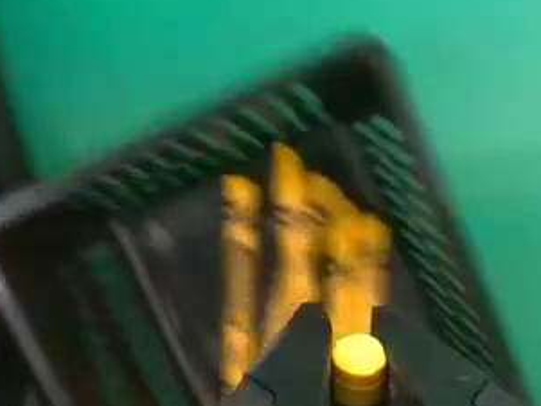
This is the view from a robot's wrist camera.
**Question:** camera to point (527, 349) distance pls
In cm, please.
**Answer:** I'd estimate 18.6cm.

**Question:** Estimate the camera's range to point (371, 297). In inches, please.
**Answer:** Looks like 7.2in.

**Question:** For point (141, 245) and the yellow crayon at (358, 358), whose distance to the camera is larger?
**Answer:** Point (141, 245) is the more distant one.

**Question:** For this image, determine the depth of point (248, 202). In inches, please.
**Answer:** It's 7.3in away.

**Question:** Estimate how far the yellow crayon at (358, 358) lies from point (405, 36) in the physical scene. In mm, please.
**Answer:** ~123mm

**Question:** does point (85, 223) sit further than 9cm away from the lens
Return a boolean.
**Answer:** True

